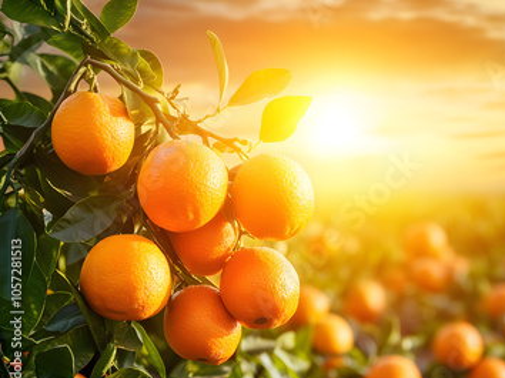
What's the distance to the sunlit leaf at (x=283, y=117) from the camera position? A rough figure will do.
approximately 0.86 m
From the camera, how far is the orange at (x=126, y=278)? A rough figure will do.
approximately 0.79 m
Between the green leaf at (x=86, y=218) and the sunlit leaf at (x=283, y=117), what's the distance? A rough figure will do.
approximately 0.19 m
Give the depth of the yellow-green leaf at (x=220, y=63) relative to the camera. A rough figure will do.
approximately 0.88 m
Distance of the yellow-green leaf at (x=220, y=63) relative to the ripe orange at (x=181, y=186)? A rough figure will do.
approximately 0.15 m
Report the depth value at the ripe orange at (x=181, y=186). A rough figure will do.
approximately 0.78 m
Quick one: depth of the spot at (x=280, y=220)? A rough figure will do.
approximately 0.81 m
